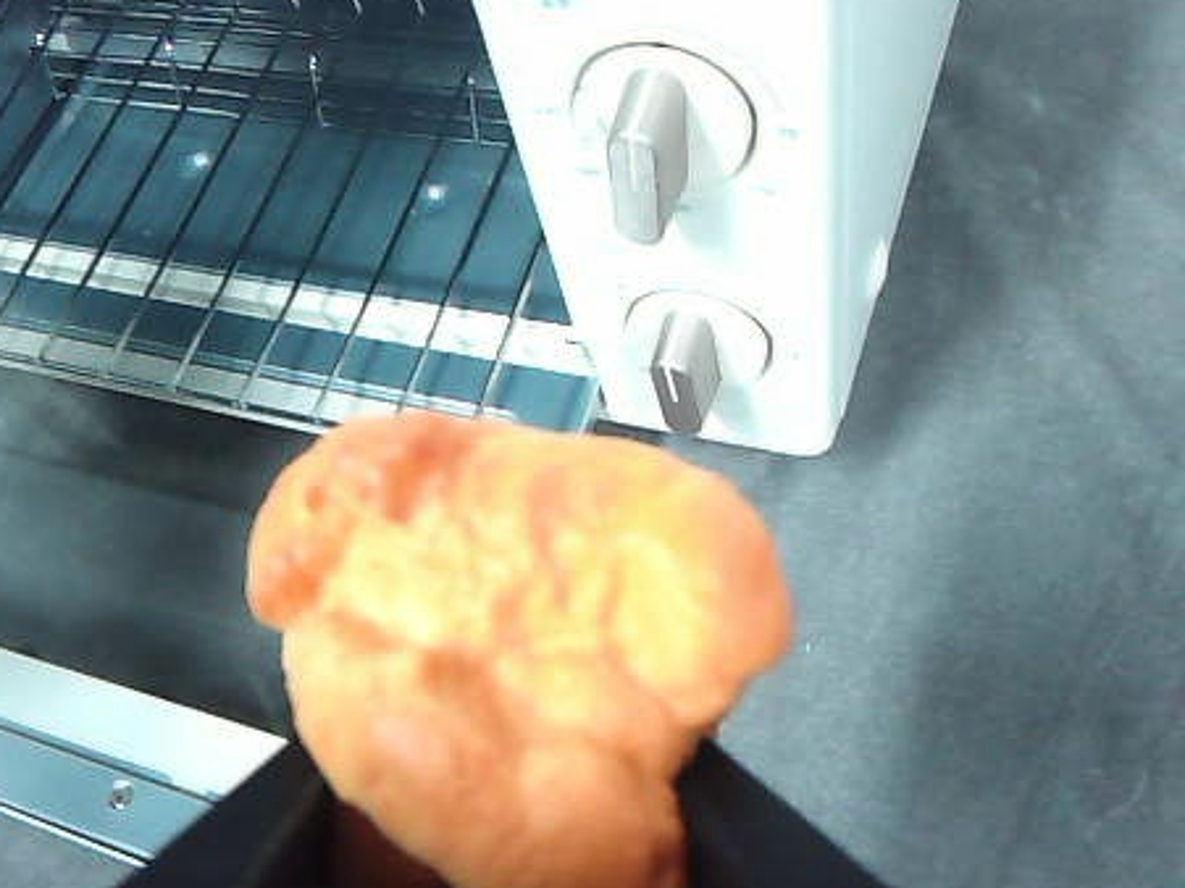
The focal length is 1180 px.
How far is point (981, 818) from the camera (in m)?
0.297
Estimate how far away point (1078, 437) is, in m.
0.340
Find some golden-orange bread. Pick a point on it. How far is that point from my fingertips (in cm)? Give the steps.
Where the fingertips would meet: at (500, 745), depth ≈ 12.3 cm
Golden-orange bread: at (518, 610), depth ≈ 9.9 cm
Forward = object depth - fingertip depth = 9.9 - 12.3 = -2.4 cm
Right of the fingertips ≈ 0.1 cm
Down from the fingertips ≈ -1.7 cm
Straight-line distance = √(forward² + right² + down²) = √((-2.4)² + 0.1² + (-1.7)²) = 2.9 cm
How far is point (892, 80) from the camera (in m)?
0.274
